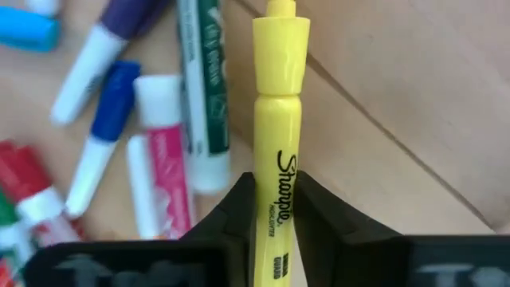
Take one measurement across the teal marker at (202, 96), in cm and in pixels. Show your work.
Actual size: about 1.6 cm
Opposite edges: (184, 97), (226, 95)
Size in pixels = sqrt((226 - 184)^2 + (97 - 95)^2) = 42 px
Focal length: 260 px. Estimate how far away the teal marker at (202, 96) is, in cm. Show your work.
Depth = focal length * actual size / size in pixels = 260 * 1.6 / 42 = 9.9 cm
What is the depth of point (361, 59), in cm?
10.2
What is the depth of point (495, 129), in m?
0.11
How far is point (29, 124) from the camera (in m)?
0.13
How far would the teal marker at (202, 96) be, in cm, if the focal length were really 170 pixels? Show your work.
Depth = focal length * actual size / size in pixels = 170 * 1.6 / 42 = 6.5 cm
